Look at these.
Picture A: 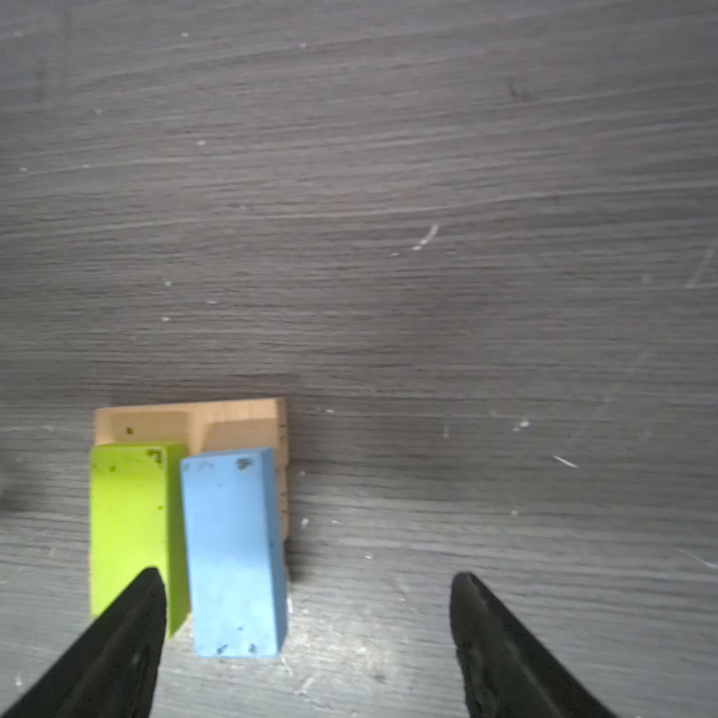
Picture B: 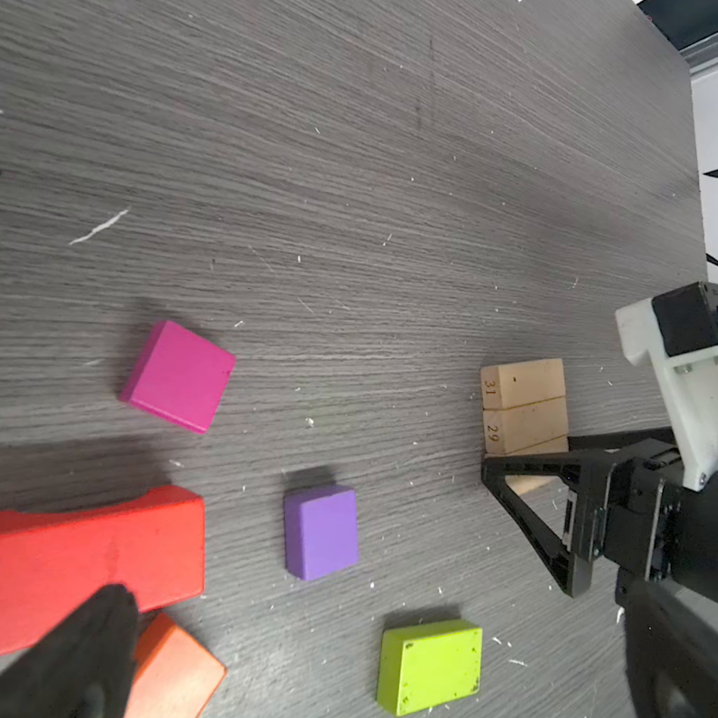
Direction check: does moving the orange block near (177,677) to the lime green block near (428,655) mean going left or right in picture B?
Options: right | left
right
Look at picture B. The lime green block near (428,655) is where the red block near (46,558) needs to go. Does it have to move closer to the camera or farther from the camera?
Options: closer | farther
farther
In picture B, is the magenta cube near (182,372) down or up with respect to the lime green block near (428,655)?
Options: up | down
up
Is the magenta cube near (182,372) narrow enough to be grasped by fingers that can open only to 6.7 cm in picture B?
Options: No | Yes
Yes
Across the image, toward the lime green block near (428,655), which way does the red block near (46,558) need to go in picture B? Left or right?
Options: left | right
right
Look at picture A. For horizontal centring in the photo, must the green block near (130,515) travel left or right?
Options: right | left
right
